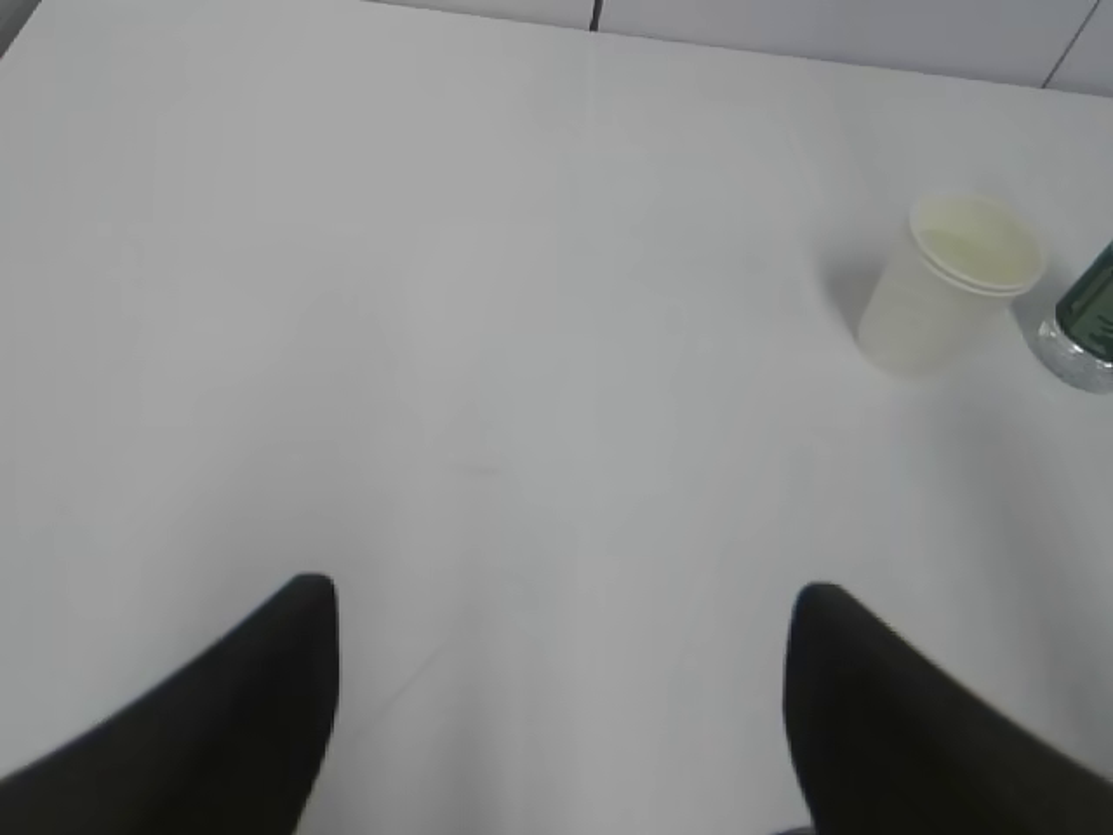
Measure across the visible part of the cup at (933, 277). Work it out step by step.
True span: about 5.7 cm
Endpoints: (899, 242), (981, 325)
Apparent span = sqrt((981 - 899)^2 + (325 - 242)^2) = 117 px
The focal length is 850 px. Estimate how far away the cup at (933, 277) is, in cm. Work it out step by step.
Distance = focal length * true span / apparent span = 850 * 5.7 / 117 = 41.4 cm
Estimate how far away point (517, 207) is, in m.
0.52
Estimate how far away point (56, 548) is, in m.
0.34
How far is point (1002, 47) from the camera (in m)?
0.69
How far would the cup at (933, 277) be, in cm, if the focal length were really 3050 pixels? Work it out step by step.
Distance = focal length * true span / apparent span = 3050 * 5.7 / 117 = 148.6 cm
